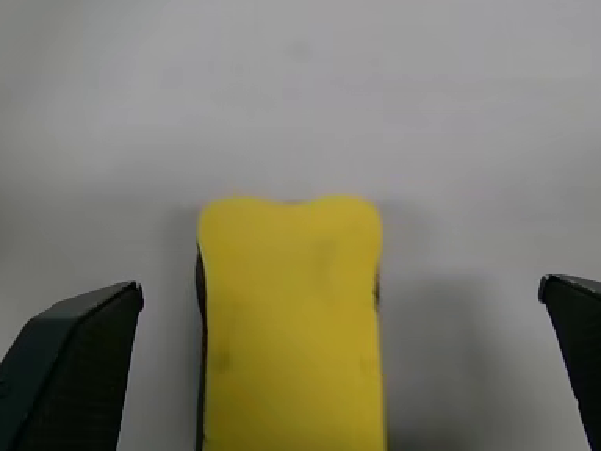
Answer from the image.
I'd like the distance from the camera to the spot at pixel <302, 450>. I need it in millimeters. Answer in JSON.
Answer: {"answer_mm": 93}
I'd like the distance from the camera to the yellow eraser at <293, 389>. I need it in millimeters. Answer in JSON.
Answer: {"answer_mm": 98}
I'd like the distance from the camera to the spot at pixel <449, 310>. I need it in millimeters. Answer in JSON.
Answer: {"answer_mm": 121}
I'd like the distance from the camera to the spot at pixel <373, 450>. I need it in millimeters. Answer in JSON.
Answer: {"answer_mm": 94}
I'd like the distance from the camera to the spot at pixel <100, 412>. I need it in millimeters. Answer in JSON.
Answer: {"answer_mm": 81}
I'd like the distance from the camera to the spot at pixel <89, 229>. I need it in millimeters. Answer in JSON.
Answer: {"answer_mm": 128}
